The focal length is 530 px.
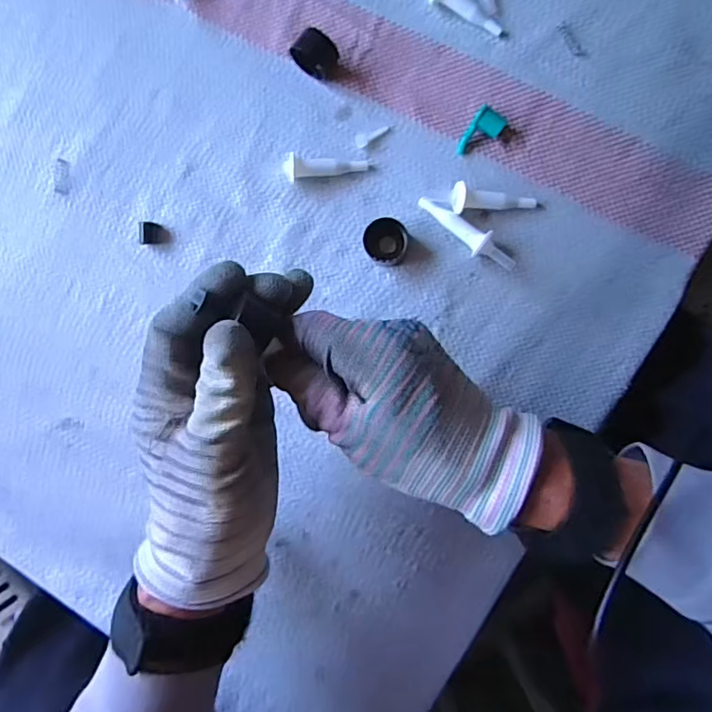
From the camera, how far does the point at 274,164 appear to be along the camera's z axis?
37.4 centimetres

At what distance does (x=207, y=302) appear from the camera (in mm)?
241

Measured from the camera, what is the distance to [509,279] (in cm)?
36.8

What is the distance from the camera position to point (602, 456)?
253 mm

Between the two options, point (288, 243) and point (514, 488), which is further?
point (288, 243)

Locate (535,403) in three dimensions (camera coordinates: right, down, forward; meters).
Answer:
(0.121, 0.030, 0.370)

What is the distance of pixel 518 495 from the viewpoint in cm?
24.4

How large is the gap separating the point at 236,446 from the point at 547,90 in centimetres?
31.6

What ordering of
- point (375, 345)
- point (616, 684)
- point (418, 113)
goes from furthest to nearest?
point (616, 684) → point (418, 113) → point (375, 345)

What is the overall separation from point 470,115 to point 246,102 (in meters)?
0.16

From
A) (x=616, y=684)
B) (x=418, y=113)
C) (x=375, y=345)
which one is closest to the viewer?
(x=375, y=345)

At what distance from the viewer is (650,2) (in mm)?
355

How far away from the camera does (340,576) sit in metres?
0.39

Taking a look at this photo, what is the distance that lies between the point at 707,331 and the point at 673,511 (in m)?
0.18

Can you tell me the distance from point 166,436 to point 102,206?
22.3 centimetres

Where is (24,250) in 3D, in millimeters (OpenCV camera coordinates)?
(-251, -80, 389)

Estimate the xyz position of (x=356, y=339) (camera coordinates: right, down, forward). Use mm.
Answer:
(0, -9, 243)

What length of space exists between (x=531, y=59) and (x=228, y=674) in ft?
1.57

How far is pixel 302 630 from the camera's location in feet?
1.28

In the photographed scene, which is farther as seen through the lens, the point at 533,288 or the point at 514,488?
the point at 533,288

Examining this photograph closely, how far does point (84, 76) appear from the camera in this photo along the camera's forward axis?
0.38m

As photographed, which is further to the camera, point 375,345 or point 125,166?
point 125,166

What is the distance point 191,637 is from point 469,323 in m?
0.24
